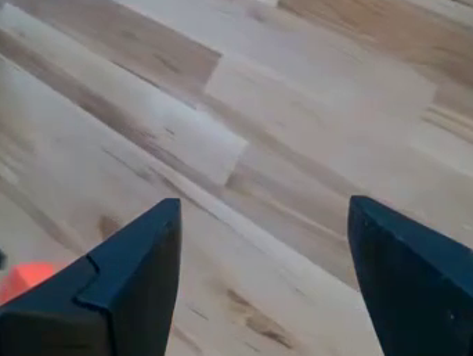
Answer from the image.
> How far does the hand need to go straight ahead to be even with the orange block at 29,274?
~7.2 inches.
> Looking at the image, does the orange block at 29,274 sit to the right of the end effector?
No.
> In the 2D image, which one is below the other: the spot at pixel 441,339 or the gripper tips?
The spot at pixel 441,339.
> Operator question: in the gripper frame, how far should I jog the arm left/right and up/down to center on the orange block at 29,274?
Left 6.3 inches; down 6.3 inches.
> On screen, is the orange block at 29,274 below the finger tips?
Yes.
